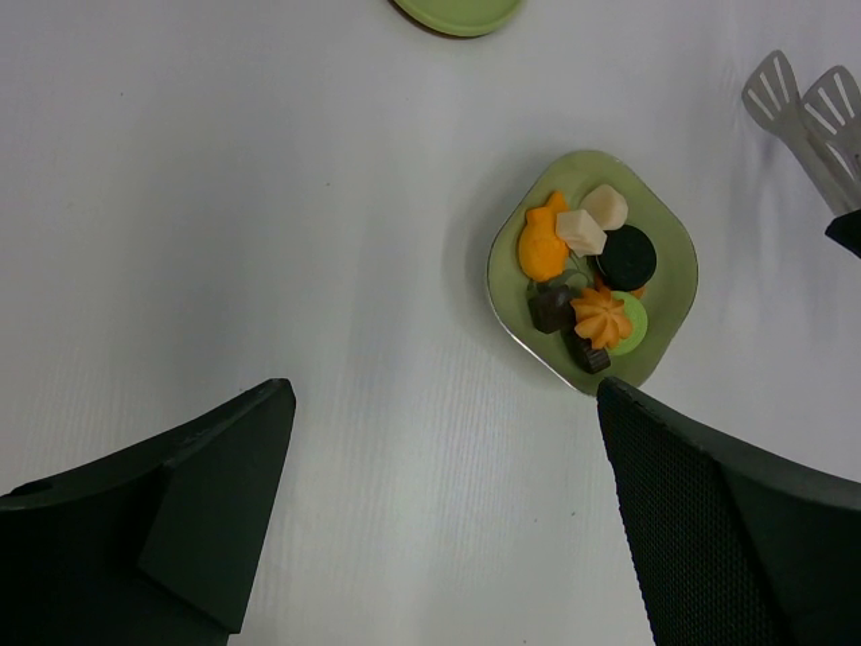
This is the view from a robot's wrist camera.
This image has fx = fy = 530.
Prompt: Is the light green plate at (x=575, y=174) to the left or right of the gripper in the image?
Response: Right

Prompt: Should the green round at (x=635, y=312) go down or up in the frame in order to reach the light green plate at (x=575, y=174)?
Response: Up

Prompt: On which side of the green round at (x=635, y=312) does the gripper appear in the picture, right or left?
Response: Left

